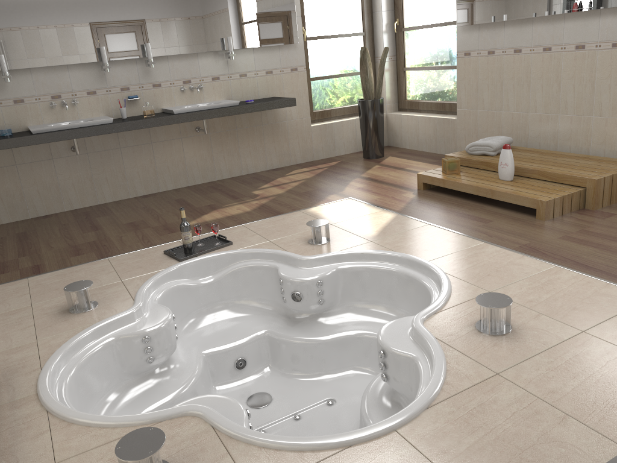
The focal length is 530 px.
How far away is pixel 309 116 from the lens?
608 cm

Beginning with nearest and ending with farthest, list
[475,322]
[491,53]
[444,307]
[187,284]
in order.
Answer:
[475,322] < [444,307] < [187,284] < [491,53]

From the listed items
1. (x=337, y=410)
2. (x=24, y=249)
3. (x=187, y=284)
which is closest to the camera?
(x=337, y=410)

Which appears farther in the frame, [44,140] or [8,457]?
[44,140]

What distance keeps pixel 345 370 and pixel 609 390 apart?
161 cm

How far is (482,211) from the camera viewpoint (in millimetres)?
3846

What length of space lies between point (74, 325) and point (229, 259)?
3.51 ft

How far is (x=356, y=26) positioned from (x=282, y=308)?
4177 mm

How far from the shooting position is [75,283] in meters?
2.92

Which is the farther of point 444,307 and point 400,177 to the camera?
point 400,177

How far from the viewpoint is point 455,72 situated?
5.69 m

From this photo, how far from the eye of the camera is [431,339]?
224 centimetres

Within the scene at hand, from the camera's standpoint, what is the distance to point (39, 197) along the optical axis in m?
4.91

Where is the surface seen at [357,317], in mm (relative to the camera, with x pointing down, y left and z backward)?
(530, -299, -3298)

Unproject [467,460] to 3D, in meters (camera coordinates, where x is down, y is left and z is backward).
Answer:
(0.69, -0.48, -1.61)

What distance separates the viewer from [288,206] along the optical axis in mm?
4472

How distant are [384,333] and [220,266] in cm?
141

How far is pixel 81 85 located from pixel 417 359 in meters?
4.09

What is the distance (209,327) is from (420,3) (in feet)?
14.5

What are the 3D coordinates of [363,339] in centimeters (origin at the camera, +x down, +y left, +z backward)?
(64, -33, -317)

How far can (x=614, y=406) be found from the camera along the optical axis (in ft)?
5.82

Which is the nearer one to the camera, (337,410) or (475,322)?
(475,322)

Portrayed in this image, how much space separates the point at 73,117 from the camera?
4.90 m
